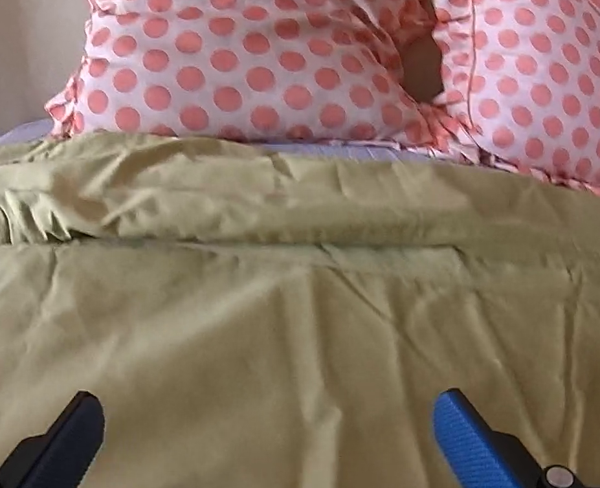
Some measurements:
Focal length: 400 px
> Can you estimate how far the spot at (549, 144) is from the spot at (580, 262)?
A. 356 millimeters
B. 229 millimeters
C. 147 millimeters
B
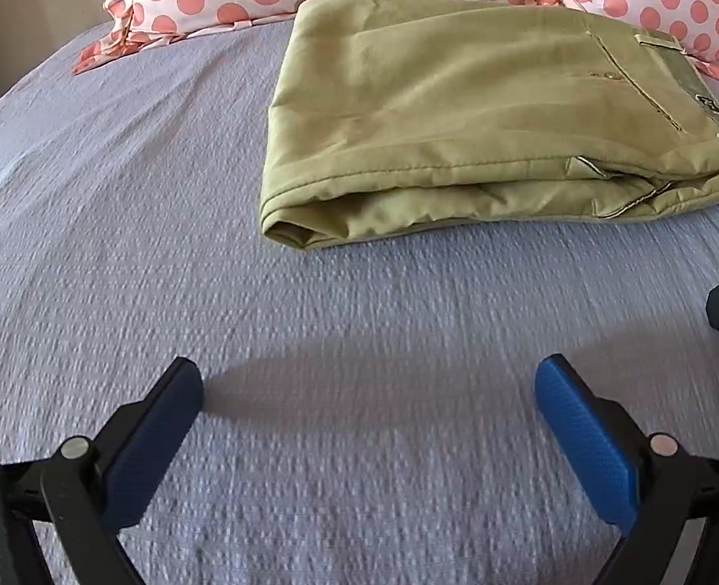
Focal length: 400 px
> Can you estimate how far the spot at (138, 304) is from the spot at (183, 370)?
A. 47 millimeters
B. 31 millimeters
A
